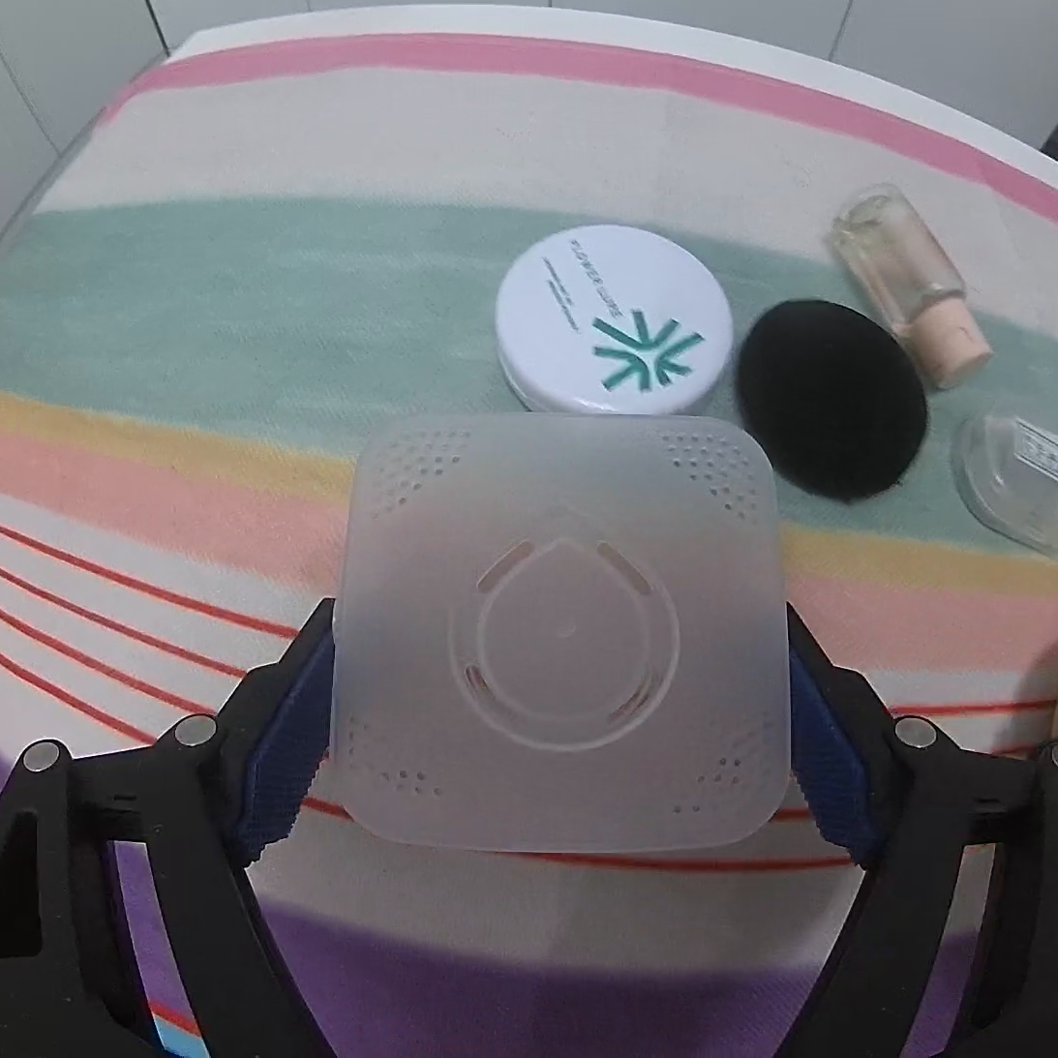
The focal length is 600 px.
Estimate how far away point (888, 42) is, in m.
0.66
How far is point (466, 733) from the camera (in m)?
0.09
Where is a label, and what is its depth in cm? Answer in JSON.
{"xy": [1052, 458], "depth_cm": 12.5}
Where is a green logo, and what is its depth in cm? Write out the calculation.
Pixel: (649, 353)
Edge pixels: (592, 351), (684, 351)
Apparent size = 684 - 592 = 92 px
Physical size ≈ 2.1 cm
Distance from the camera = focal length · physical size / apparent size = 600 · 2.1 / 92 = 13.7 cm
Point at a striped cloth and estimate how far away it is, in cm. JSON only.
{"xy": [170, 420], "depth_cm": 13.6}
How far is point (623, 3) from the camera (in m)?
0.75
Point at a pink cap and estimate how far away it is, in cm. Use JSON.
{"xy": [951, 342], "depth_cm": 13.3}
